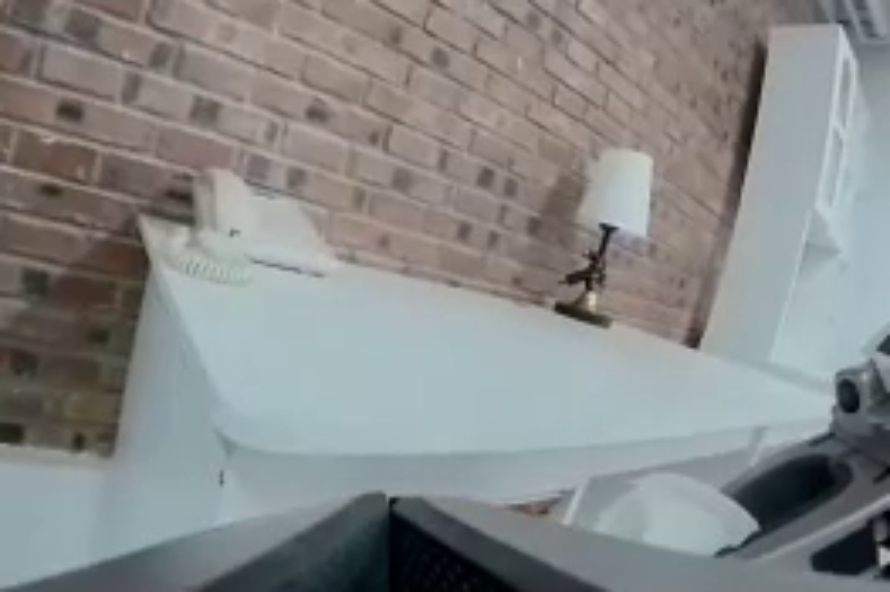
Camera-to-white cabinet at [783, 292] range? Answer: 133.1 cm
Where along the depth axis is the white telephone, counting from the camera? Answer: 53.0 cm
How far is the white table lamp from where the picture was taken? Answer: 99.9 cm
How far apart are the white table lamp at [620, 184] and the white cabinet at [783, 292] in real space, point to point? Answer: 86.4 cm
